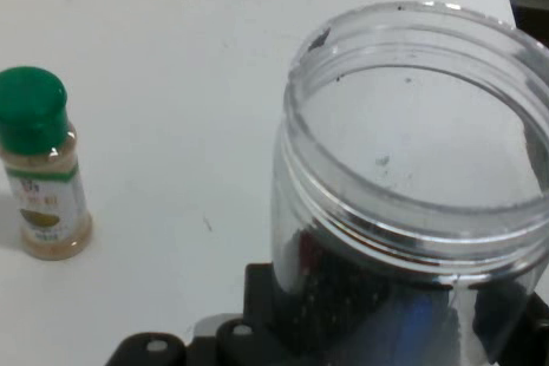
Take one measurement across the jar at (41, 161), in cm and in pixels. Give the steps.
Real size ≈ 3.3 cm
Edges: (6, 171), (76, 153)
Size in pixels = √((76 - 6)² + (171 - 153)²) = 72 px
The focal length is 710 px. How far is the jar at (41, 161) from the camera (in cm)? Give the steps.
Depth = focal length × real size / size in pixels = 710 × 3.3 / 72 = 32.5 cm
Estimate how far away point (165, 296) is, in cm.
37.7
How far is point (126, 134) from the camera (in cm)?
46.0
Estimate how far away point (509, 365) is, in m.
0.17
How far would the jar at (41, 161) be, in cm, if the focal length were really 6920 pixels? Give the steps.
Depth = focal length × real size / size in pixels = 6920 × 3.3 / 72 = 317.2 cm
